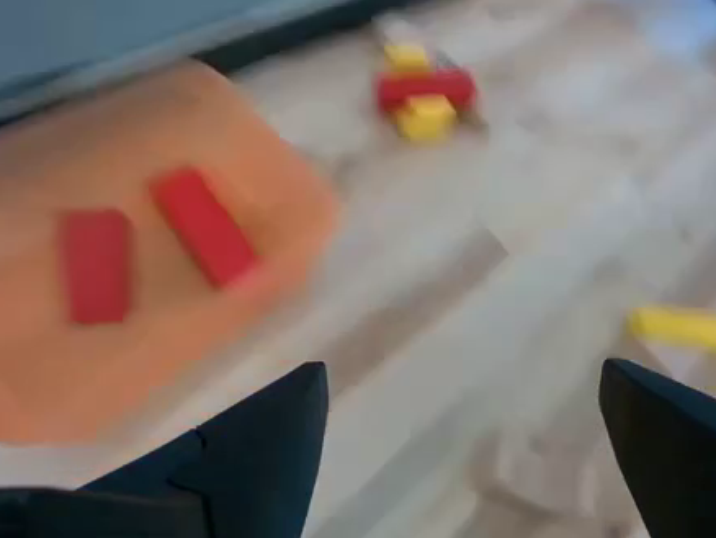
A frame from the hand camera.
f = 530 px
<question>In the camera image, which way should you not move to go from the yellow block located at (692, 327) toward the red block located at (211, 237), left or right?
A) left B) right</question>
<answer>B)</answer>
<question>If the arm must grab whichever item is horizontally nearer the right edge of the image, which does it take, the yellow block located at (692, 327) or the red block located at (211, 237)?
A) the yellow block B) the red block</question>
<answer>A)</answer>
